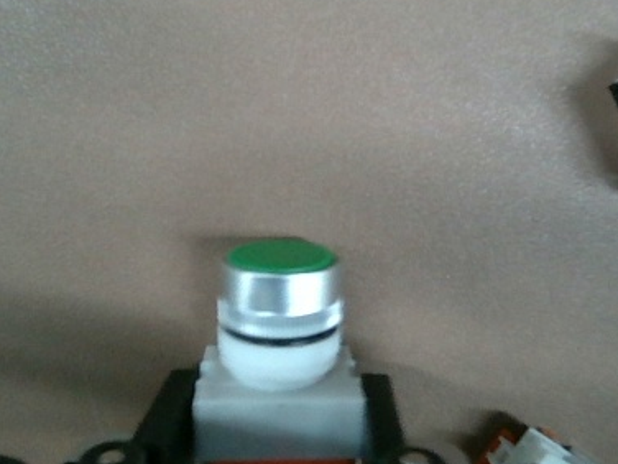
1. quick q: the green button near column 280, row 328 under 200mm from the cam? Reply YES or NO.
YES.
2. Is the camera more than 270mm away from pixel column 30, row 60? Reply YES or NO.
NO.
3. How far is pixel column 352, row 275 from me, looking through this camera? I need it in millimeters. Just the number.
159
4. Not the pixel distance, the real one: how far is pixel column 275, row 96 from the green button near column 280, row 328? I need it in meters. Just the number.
0.053
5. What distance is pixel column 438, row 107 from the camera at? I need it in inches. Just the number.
5.9
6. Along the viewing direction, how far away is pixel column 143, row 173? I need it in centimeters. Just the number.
14.9
